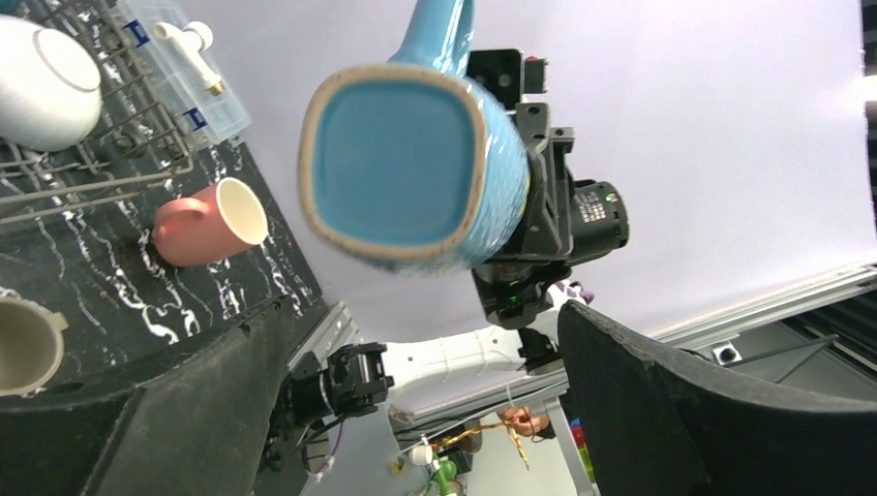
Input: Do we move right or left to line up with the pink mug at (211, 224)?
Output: left
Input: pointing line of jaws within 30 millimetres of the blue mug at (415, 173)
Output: nope
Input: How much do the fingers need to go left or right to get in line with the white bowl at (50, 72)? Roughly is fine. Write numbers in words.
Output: left three hundred twenty-eight millimetres
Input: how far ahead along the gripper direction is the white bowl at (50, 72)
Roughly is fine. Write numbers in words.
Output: two hundred eighty-two millimetres
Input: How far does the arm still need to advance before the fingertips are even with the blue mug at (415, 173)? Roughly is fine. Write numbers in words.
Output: six millimetres
